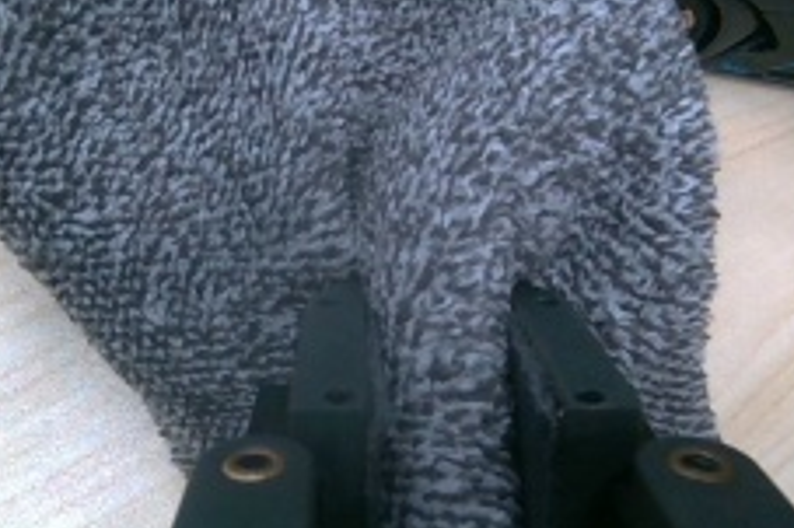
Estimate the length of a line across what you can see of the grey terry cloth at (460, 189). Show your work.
True span ~ 7.9 cm
Opposite edges: (151, 402), (679, 40)
Apparent span = sqrt((679 - 151)**2 + (402 - 40)**2) = 640 px
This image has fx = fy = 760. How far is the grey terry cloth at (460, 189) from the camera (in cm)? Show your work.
Depth = focal length * true span / apparent span = 760 * 7.9 / 640 = 9.4 cm
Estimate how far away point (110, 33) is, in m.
0.09
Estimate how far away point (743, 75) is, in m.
0.15
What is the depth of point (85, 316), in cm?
9.3
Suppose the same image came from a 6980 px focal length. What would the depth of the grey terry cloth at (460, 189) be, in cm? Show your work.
Depth = focal length * true span / apparent span = 6980 * 7.9 / 640 = 86.2 cm
